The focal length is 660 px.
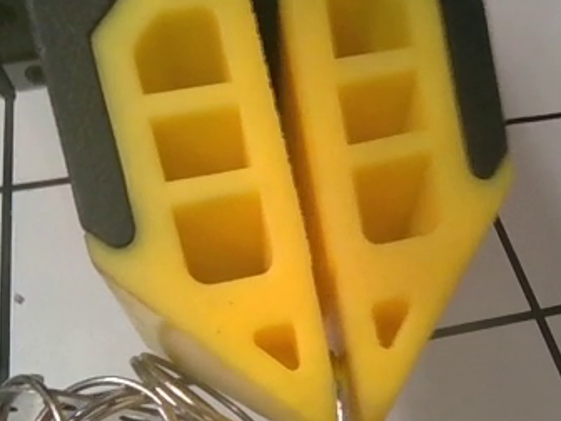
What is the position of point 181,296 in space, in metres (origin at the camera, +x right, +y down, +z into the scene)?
(-0.012, 0.010, 0.079)

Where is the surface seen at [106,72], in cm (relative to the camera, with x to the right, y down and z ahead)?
(-2.1, -1.6, 8.2)

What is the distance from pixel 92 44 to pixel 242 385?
0.046m

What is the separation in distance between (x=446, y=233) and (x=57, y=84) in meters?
0.050

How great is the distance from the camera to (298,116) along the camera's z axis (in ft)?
0.274

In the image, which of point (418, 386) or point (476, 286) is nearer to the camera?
point (418, 386)

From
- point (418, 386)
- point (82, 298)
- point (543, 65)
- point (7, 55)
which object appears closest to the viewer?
point (7, 55)

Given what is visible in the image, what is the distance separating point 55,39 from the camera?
0.268ft

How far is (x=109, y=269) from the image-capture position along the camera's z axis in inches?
3.11

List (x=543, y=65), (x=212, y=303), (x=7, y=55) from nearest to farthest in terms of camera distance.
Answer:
(x=212, y=303) < (x=7, y=55) < (x=543, y=65)

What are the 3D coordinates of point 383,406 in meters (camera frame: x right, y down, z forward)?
(0.013, 0.025, 0.080)

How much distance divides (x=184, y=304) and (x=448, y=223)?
0.034 metres

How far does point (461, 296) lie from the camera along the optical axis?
10.09 inches

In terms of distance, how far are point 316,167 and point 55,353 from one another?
0.189 m

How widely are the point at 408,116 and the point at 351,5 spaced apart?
0.053ft

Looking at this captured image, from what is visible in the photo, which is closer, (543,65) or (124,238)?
(124,238)

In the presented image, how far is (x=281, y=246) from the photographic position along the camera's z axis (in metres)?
0.080

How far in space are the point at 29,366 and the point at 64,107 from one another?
182mm

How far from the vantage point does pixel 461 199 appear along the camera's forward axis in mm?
82

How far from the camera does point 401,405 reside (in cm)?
23.0

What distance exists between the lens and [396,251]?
81 millimetres

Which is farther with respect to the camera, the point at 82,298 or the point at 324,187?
the point at 82,298

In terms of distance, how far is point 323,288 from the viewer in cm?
8.5
